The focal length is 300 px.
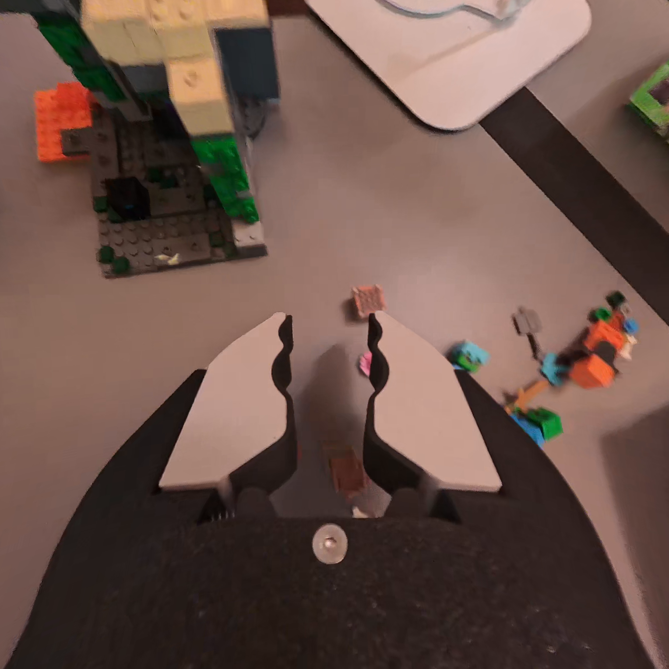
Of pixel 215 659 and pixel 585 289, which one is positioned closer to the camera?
pixel 215 659

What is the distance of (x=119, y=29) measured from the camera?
89 mm

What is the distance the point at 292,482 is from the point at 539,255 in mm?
206

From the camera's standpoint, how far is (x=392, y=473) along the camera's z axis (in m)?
0.070

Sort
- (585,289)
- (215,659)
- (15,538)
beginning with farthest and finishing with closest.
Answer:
(585,289) → (15,538) → (215,659)

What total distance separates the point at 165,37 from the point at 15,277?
16.5 cm

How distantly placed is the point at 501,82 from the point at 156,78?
0.727ft

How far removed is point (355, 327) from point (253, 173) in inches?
4.67

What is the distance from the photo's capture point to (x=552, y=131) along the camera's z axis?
0.681 feet

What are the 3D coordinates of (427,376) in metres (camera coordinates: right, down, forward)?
(0.028, 0.013, 0.091)

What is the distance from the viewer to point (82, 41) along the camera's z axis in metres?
0.138

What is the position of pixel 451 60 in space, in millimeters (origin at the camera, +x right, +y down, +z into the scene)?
(81, -190, 207)

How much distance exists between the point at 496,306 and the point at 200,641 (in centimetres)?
19.7

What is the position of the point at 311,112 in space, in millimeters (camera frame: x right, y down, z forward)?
(-16, -149, 199)

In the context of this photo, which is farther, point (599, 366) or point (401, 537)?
point (599, 366)

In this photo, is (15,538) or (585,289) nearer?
(15,538)

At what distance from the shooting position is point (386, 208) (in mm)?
192

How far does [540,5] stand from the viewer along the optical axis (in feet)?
0.716

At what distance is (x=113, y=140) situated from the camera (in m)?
0.180

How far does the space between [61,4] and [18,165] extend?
4.02 inches

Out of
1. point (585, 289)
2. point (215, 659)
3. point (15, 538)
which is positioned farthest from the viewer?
point (585, 289)

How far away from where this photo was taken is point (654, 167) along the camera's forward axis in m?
0.208

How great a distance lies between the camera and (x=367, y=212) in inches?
7.49
